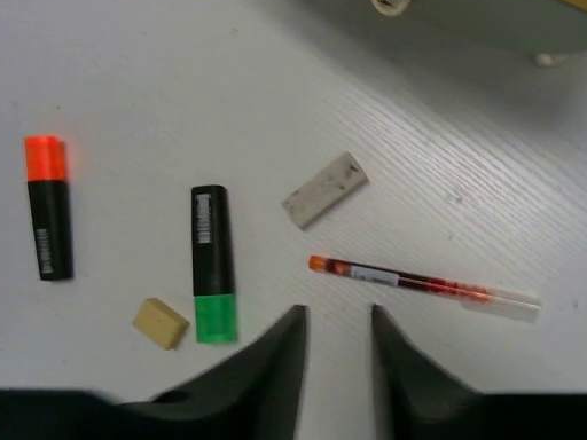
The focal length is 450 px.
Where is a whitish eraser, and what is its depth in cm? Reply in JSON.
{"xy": [343, 175], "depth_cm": 27.6}
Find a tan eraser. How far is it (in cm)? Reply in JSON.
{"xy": [157, 321], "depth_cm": 30.7}
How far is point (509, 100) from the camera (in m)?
0.263
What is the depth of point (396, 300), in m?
0.282
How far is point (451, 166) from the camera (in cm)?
27.1
